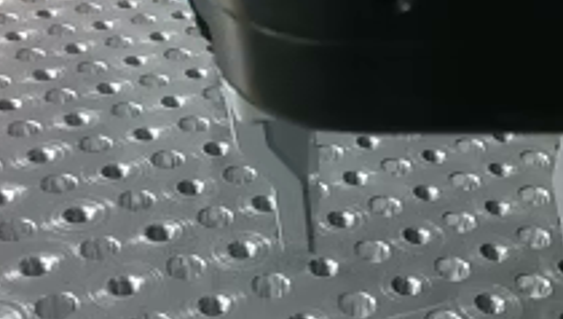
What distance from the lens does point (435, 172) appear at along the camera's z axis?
0.754 ft

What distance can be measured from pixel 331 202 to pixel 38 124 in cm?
8.5

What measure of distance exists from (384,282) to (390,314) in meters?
0.01

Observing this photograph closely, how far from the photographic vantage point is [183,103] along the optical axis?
25.3cm

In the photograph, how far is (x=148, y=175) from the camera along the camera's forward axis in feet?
0.72

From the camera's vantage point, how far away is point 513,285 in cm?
19.0

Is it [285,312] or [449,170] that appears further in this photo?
[449,170]

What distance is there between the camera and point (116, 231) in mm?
199

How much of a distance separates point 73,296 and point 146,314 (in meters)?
0.02

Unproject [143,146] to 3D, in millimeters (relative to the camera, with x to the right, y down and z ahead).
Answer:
(-38, -4, 231)

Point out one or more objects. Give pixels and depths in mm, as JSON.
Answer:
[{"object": "bench", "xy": [6, 250], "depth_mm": 191}]

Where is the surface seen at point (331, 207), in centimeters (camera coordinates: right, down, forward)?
(1.3, 1.3, 21.3)

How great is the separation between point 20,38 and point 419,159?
5.48 inches

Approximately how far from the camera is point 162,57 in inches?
10.88

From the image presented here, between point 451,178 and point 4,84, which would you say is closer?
point 451,178

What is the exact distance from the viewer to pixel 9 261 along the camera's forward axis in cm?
18.8

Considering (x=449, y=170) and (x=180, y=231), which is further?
(x=449, y=170)

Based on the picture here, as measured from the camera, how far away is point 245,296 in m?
0.18
